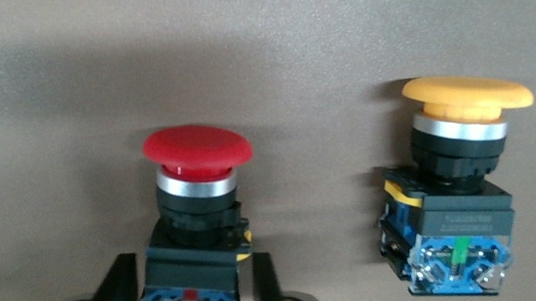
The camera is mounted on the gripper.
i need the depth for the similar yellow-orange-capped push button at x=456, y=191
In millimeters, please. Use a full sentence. Relative to the camera, the similar yellow-orange-capped push button at x=456, y=191 sits at a depth of 134 millimeters.
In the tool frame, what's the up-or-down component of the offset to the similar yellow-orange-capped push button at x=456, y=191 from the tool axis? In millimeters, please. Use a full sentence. From the hand camera's perspective, the similar yellow-orange-capped push button at x=456, y=191 is offset from the gripper centerline by 42 millimeters up.
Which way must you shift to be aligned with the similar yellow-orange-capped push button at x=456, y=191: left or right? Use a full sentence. With the gripper as reference, the similar yellow-orange-capped push button at x=456, y=191 sits to the right.
